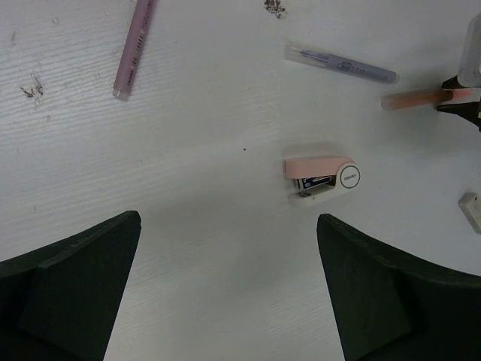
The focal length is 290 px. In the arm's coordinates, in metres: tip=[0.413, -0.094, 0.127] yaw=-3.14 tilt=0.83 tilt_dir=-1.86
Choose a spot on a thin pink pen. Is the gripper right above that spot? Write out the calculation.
Thin pink pen: at (124, 89)
Where the gripper would land: (193, 192)
Error right in the image ≈ -0.054 m
Error up in the image ≈ 0.081 m
Image right, in the arm's axes = (cos(yaw), sin(yaw)) = (cos(-3.14), sin(-3.14)) = (-1.000, -0.002)
Image up, in the arm's axes = (-sin(yaw), cos(yaw)) = (0.002, -1.000)
Move = error right · image right + error up · image up = -0.054 · (-1.000, -0.002) + 0.081 · (0.002, -1.000) = (0.054, -0.081) m
Target = tip + move = (0.413, -0.094) + (0.054, -0.081) = (0.467, -0.175) m
Distance to move = √(0.054² + (-0.081)²) = 0.097 m
Lined up (within 0.02 m)? 0.097 ≥ 0.02, so no
